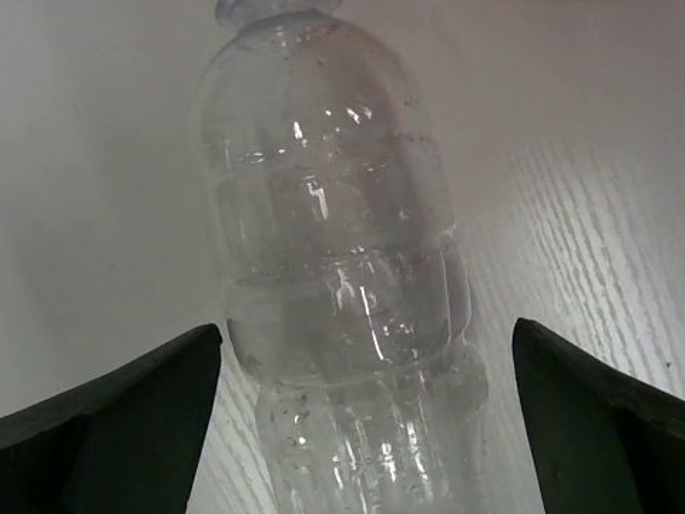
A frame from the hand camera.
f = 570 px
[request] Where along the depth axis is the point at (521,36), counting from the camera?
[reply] roughly 17.0cm
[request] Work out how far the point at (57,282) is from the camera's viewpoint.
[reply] roughly 19.6cm
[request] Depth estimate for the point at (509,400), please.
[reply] roughly 18.1cm
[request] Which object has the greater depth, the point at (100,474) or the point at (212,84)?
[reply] the point at (212,84)
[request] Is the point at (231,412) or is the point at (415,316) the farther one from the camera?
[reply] the point at (231,412)
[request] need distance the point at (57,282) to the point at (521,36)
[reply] roughly 17.1cm
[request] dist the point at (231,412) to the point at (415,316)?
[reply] roughly 7.4cm
